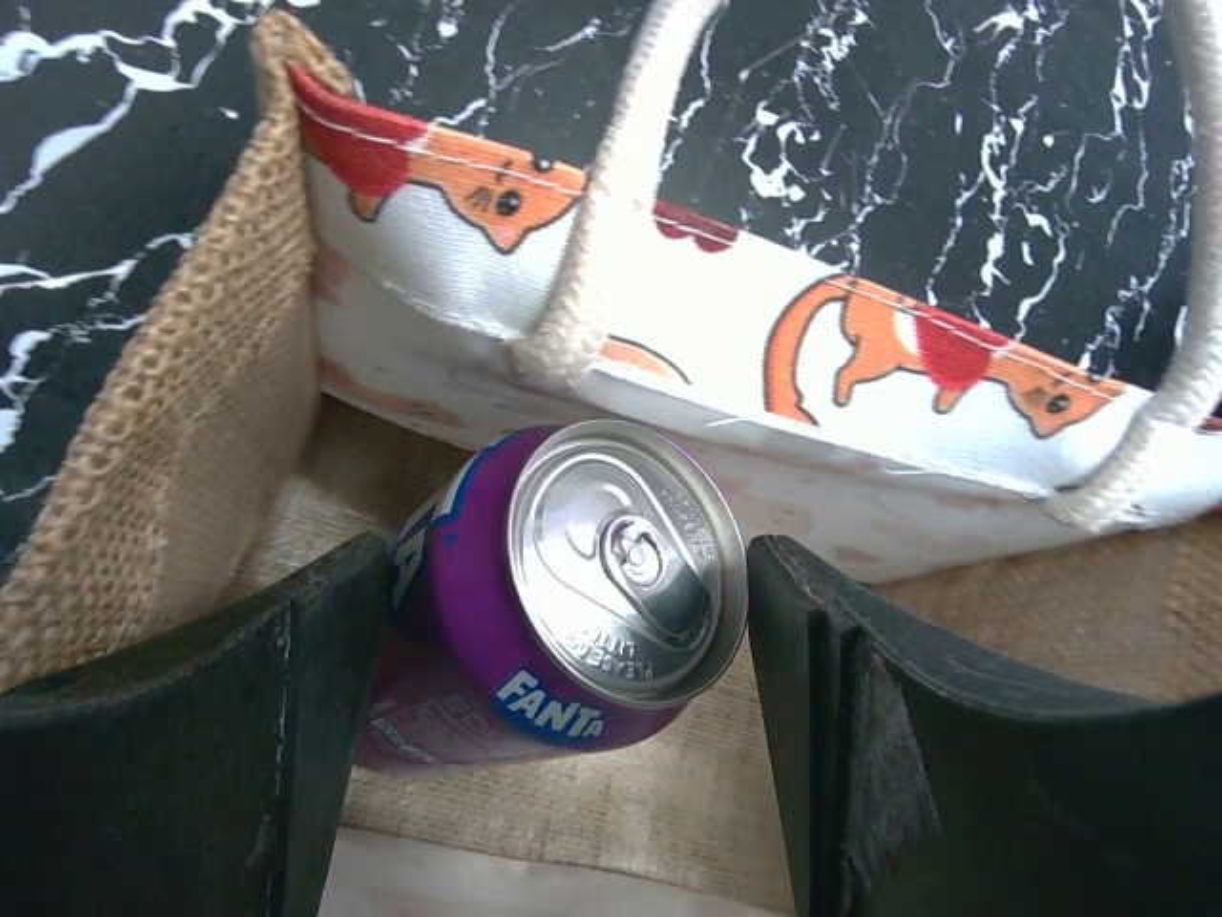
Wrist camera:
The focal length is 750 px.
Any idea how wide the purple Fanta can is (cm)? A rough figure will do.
It's about 6 centimetres across.

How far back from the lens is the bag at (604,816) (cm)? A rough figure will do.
Roughly 24 centimetres.

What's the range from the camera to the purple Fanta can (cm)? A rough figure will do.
Roughly 12 centimetres from the viewpoint.

